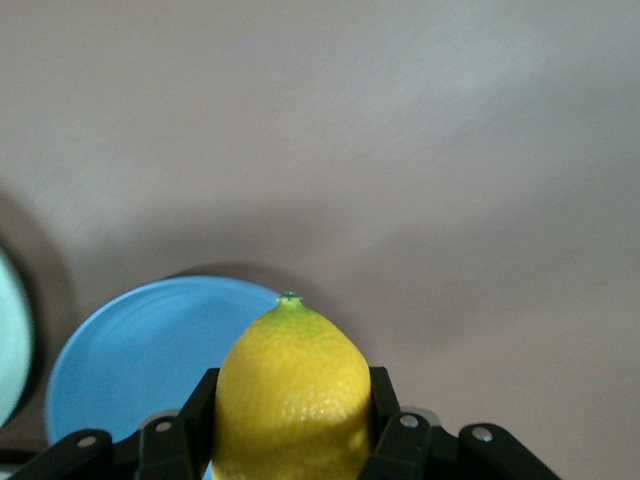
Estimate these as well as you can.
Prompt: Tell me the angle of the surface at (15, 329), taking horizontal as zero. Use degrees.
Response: 0

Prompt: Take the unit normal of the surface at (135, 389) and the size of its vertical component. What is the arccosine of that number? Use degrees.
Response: 6

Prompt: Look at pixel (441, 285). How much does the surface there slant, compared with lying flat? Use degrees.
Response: 0

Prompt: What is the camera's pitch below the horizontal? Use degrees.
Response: 79

